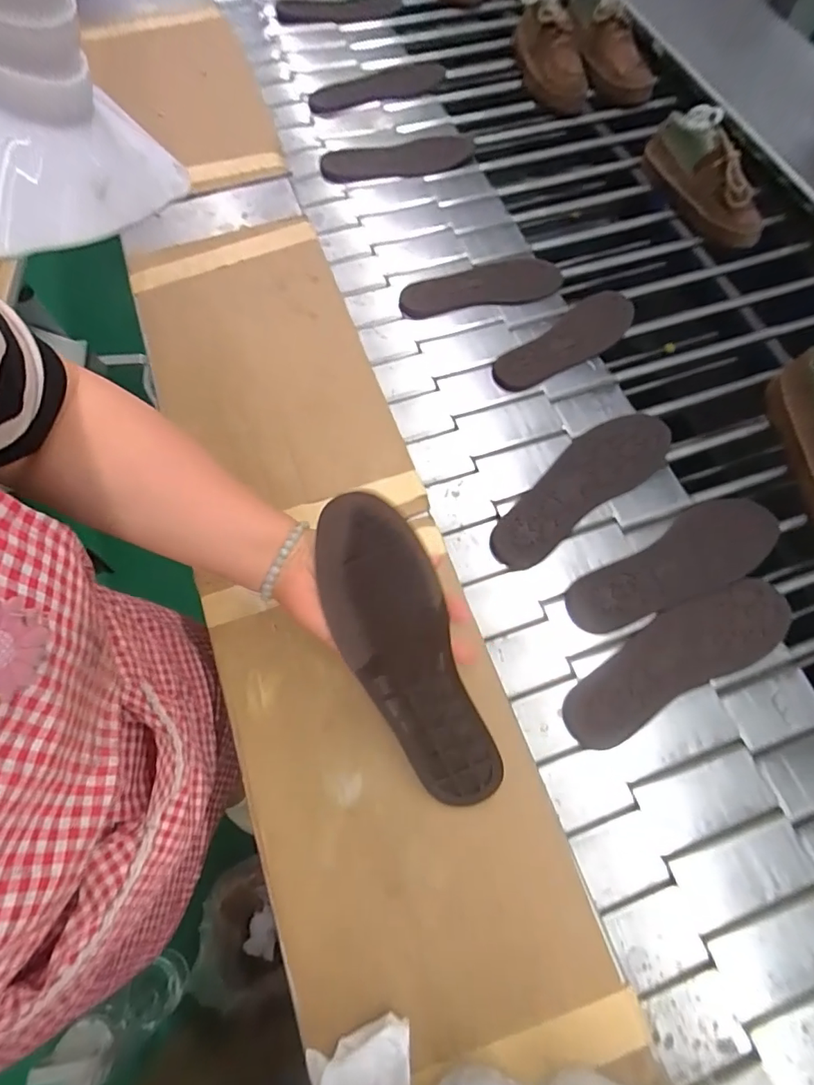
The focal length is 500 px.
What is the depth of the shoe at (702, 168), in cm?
75.5
